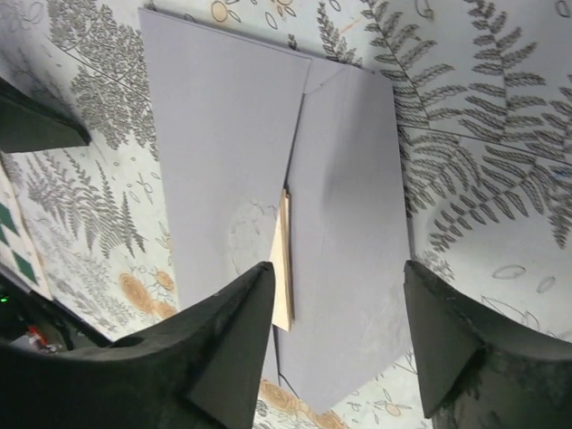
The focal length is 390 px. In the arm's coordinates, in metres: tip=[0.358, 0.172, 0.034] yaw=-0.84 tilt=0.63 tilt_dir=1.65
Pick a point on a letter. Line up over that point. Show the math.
Letter: pixel (283, 262)
Going straight down, the gripper lands at: (374, 233)
Gap right in the picture ≈ -0.050 m
Gap up in the picture ≈ -0.032 m
Picture right, in the arm's axes = (cos(yaw), sin(yaw)) = (cos(-0.84), sin(-0.84)) = (0.667, -0.745)
Picture up, in the arm's axes = (-sin(yaw), cos(yaw)) = (0.745, 0.667)
Move = gap right × picture right + gap up × picture up = -0.050 × (0.667, -0.745) + (-0.032) × (0.745, 0.667) = (-0.057, 0.016) m
Target = tip + move = (0.358, 0.172) + (-0.057, 0.016) = (0.301, 0.188) m
Distance to move = √((-0.057)² + 0.016²) = 0.059 m
Already lined up (within 0.02 m)? 0.059 ≥ 0.02, so no
